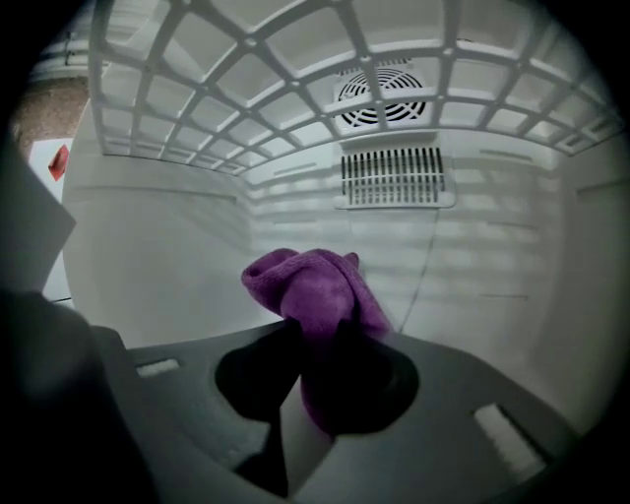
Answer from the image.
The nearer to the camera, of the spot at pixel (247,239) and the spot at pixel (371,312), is the spot at pixel (371,312).
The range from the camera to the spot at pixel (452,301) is 94 millimeters.
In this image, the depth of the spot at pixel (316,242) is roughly 147 millimeters.
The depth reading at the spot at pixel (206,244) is 142 millimeters.
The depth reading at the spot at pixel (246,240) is 187 millimeters.
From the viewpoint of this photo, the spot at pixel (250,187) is 181 millimeters away.
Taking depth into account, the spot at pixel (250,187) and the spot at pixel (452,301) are 254 millimeters apart.
